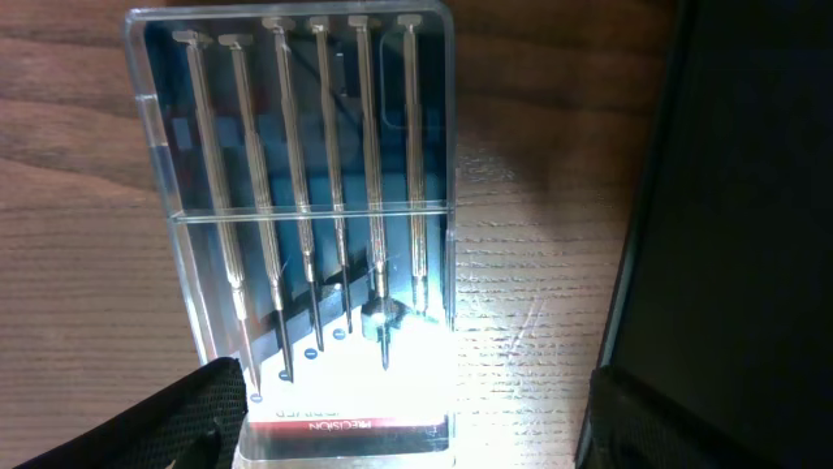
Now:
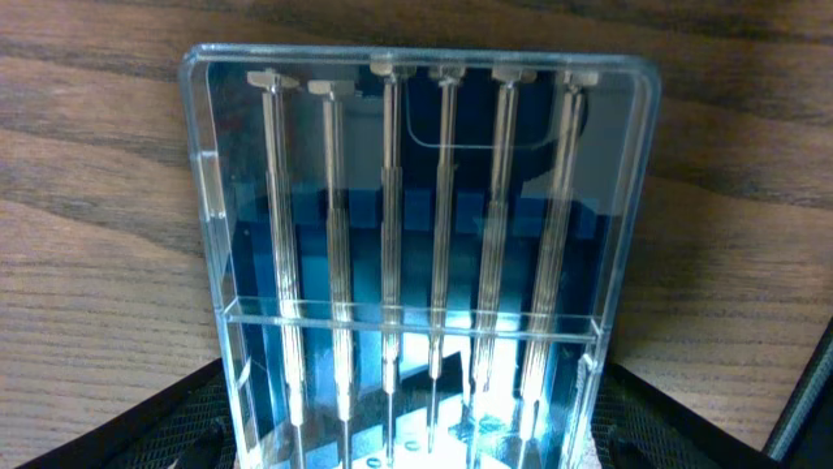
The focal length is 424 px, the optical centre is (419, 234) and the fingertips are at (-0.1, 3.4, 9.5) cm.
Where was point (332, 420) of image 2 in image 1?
[270, 312]
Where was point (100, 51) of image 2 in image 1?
[58, 28]
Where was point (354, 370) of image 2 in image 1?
[282, 266]
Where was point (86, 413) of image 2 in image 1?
[66, 341]
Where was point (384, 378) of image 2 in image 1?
[304, 269]
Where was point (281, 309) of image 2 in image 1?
[215, 210]
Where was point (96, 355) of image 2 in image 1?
[72, 286]
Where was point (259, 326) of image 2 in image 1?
[203, 234]
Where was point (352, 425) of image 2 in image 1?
[285, 313]
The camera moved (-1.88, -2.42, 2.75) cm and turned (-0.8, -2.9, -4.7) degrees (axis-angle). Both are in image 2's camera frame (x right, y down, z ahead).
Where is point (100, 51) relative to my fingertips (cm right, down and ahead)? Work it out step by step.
Match in image 1: (58, 28)
Lens distortion: small
With the camera's turn undone = (58, 28) rotated by (0.8, 2.9, 4.7) degrees = (109, 2)
Disparity in y = 2 - 51 = -49 px
Pixels from centre = 2 - 234 = -232 px
Depth = (focal length × move down - pixels from centre × move ahead) / disparity = (424 × (-2.42) - (-232) × 2.75) / (-49) = (-1026.08 - (-638)) / (-49) = -388.08 / (-49) = 7.9 cm
Right of the camera = (x - centre x) × depth / focal length = (100 - 419) × 7.9 / 424 = -5.9 cm
Down from the camera = (y - centre y) × depth / focal length = (51 - 234) × 7.9 / 424 = -3.4 cm
Offset = (right, down, depth) - fingertips = (-5.9, -3.4, 7.9) - (-0.1, 3.4, 9.5) = (-5.8, -6.8, -1.6) cm
If I closed now, would that point be between the fingertips? no
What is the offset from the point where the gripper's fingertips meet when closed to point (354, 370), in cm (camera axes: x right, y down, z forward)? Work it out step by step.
Match in image 1: (282, 266)
Lens distortion: small
With the camera's turn undone = (282, 266) rotated by (0.8, 2.9, 4.7) degrees = (304, 249)
Disparity in y = 249 - 370 = -121 px
Pixels from centre = 249 - 234 = 15 px
Depth = (focal length × move down - pixels from centre × move ahead) / disparity = (424 × (-2.42) - 15 × 2.75) / (-121) = (-1026.08 - 41.25) / (-121) = -1067.33 / (-121) = 8.8 cm
Right of the camera = (x - centre x) × depth / focal length = (354 - 419) × 8.8 / 424 = -1.3 cm
Down from the camera = (y - centre y) × depth / focal length = (370 - 234) × 8.8 / 424 = 2.8 cm
Offset = (right, down, depth) - fingertips = (-1.3, 2.8, 8.8) - (-0.1, 3.4, 9.5) = (-1.2, -0.6, -0.7) cm
If I closed now, would that point be between the fingertips? yes
